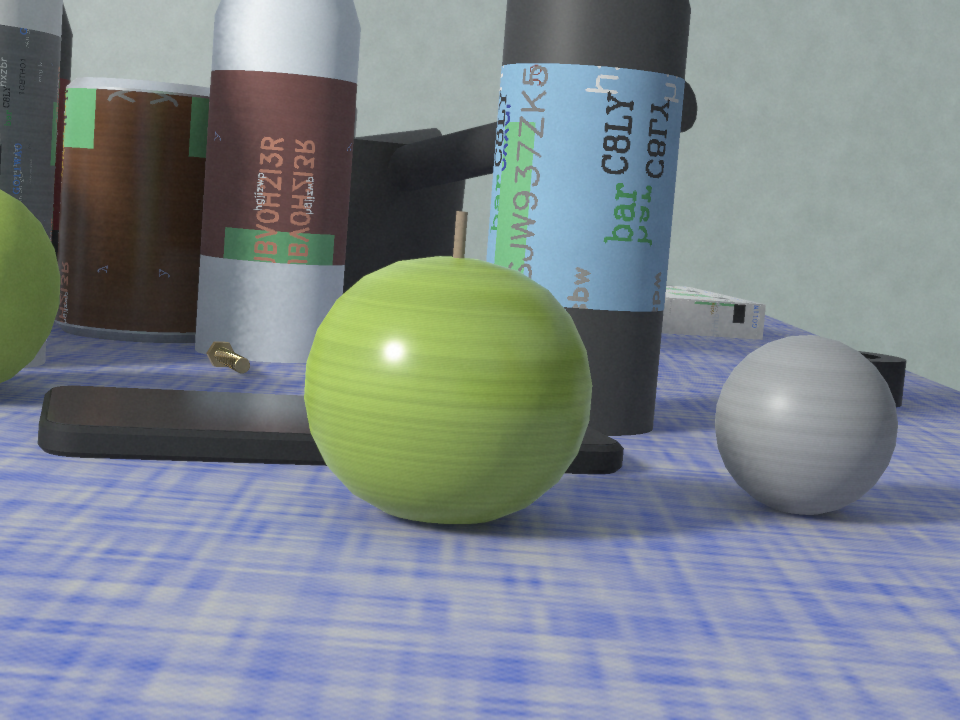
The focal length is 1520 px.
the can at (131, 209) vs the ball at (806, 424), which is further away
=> can
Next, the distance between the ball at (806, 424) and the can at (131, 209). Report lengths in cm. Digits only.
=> 36.8
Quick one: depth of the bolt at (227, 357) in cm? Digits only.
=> 56.6
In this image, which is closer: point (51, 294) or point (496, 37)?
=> point (51, 294)
